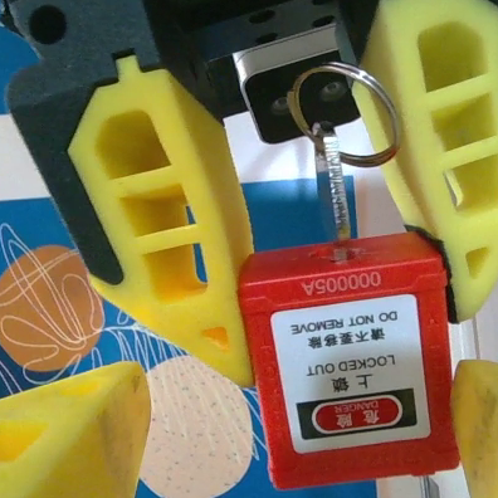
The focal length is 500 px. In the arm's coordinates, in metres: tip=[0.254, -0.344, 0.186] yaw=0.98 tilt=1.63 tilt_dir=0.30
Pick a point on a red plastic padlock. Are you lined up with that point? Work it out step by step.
Red plastic padlock: pixel (347, 366)
Where the gripper would land if it went straight down: (301, 387)
Gap right in the picture ≈ -0.001 m
Gap up in the picture ≈ -0.004 m
Picture right, in the arm's axes = (cos(yaw), sin(yaw)) = (cos(0.98), sin(0.98)) = (0.557, 0.830)
Picture up, in the arm's axes = (-sin(yaw), cos(yaw)) = (-0.830, 0.557)
Move = gap right * picture right + gap up * picture up = -0.001 * (0.557, 0.830) + (-0.004) * (-0.830, 0.557) = (0.003, -0.003) m
Target = tip + move = (0.254, -0.344) + (0.003, -0.003) = (0.257, -0.347) m
Distance to move = sqrt(0.003^2 + (-0.003)^2) = 0.004 m
Lined up (within 0.02 m)? 0.004 < 0.02, so yes
